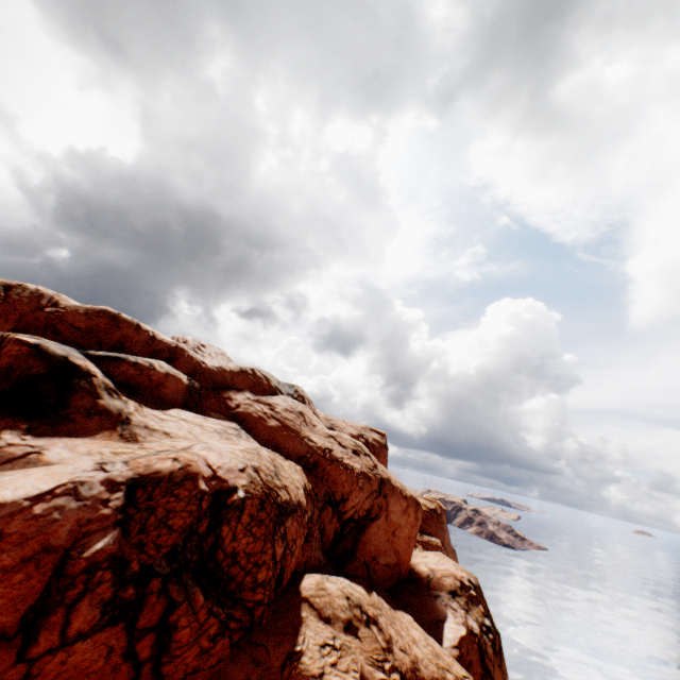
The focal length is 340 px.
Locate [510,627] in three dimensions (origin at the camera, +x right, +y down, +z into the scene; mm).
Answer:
(30971, 52198, 61750)

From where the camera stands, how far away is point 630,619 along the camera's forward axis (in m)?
78.1

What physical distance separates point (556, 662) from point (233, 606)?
65973mm

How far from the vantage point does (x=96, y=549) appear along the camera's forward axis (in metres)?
12.5

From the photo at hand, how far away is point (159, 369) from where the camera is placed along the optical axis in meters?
25.4

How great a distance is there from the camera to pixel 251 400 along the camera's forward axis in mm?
31000

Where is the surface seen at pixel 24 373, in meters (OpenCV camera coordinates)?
(-17.97, 1.91, 19.39)

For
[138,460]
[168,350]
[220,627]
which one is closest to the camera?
[220,627]

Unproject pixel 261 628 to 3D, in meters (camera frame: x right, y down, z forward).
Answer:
(-3.73, 13.79, 16.25)

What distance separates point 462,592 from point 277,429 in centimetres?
2347

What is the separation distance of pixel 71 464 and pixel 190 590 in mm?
7678

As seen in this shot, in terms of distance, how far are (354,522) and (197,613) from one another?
1783cm

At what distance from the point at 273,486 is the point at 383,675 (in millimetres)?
10814

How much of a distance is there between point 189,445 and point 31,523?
7778mm

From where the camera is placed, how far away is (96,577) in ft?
40.2

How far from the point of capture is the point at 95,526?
13.2 metres

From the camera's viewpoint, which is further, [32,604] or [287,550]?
[287,550]

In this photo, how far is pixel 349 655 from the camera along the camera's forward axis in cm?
1702

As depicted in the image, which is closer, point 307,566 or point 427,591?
point 307,566

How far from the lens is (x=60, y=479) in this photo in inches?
546

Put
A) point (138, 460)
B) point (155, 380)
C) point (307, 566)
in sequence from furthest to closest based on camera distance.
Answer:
point (155, 380), point (307, 566), point (138, 460)

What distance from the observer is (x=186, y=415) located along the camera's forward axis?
24.8m

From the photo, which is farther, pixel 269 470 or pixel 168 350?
pixel 168 350
